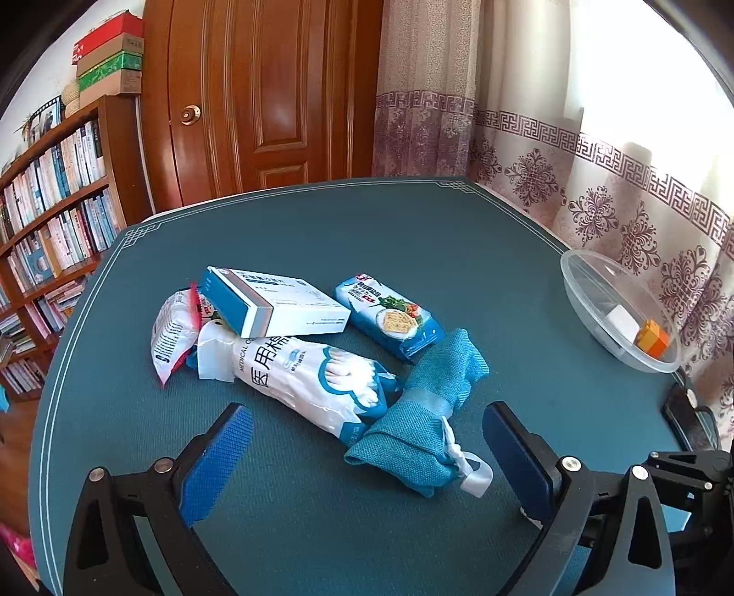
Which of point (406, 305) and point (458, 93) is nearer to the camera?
point (406, 305)

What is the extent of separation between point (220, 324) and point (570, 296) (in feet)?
1.141

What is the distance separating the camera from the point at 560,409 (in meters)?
0.185

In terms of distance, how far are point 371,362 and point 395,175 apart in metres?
0.681

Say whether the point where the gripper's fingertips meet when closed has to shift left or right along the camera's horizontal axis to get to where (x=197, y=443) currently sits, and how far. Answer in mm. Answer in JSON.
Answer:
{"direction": "left", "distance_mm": 57}

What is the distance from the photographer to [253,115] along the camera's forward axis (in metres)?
0.690

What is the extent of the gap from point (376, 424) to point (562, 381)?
0.583 feet

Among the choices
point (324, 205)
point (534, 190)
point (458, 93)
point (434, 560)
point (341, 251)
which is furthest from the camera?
point (534, 190)

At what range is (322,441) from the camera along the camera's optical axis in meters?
0.167

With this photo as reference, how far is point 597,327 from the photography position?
8.81 inches

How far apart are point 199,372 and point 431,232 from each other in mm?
329

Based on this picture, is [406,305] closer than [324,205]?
Yes

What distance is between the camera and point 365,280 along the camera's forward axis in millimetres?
248

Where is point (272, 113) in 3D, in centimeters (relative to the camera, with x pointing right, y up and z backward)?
(-32.3, 69.7, -71.1)

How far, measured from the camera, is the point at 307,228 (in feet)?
1.181

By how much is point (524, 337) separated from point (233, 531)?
0.280 m

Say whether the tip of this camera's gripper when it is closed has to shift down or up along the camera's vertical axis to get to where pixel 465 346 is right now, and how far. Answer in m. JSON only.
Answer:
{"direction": "up", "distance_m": 0.020}

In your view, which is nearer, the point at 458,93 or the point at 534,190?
the point at 458,93

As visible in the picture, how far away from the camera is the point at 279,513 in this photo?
130 mm

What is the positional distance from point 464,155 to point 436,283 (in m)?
0.477

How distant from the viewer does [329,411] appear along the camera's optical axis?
146mm

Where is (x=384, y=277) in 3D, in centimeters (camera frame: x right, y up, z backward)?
(1.6, 4.7, -29.2)

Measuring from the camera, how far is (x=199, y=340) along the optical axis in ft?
0.539

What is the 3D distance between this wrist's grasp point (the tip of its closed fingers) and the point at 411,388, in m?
0.045

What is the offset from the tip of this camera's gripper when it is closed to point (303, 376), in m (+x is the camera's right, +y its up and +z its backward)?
(-0.036, 0.005, -0.021)

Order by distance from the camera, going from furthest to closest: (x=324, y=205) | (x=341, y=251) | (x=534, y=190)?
(x=534, y=190)
(x=324, y=205)
(x=341, y=251)

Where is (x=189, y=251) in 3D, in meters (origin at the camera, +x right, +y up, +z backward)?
(-0.241, 0.095, -0.315)
